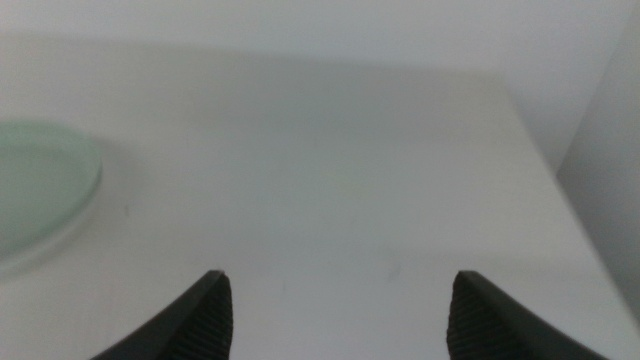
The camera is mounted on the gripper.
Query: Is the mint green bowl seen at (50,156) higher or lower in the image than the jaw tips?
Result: Higher
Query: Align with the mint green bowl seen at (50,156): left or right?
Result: Left
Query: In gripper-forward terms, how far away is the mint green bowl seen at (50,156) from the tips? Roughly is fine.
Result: About 10 inches
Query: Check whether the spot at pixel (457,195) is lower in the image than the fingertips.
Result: No
